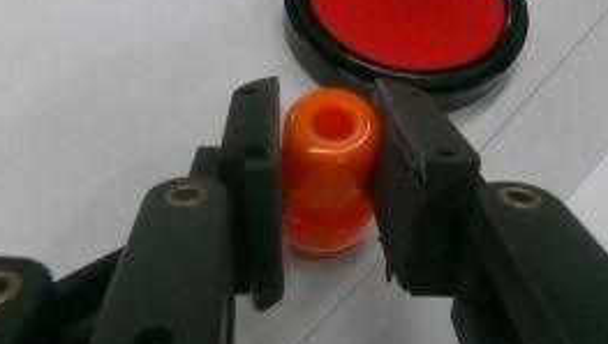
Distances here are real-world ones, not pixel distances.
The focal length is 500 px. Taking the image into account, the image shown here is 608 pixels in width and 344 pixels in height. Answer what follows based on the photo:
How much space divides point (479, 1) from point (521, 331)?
0.10 meters

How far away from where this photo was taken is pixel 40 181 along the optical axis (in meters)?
0.12

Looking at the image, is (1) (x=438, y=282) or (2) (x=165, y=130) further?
(2) (x=165, y=130)

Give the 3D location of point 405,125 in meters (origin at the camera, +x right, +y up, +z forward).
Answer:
(0.018, 0.008, 0.091)

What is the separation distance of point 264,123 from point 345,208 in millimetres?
26

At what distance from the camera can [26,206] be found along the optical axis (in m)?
0.12

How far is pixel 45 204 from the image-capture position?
0.12m

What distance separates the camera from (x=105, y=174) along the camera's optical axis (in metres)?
0.12

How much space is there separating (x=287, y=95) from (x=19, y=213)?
0.238 ft

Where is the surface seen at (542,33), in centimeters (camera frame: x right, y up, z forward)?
(7.2, 4.2, 15.4)

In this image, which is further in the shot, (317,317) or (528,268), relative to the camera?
(317,317)

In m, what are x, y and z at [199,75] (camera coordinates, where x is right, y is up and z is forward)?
(-0.029, 0.027, 0.137)

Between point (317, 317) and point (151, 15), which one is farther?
point (151, 15)

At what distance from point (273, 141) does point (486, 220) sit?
0.118ft

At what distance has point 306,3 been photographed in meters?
0.14

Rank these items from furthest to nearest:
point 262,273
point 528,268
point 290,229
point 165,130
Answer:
point 165,130 → point 290,229 → point 262,273 → point 528,268

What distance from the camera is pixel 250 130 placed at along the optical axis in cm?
8.9

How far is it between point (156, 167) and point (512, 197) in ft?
0.27

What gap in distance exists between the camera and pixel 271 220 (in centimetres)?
8.3

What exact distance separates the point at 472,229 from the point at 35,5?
136 millimetres

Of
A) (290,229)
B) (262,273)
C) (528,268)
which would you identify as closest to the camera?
(528,268)

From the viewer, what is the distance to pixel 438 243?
3.40 inches

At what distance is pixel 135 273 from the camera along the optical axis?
61 millimetres
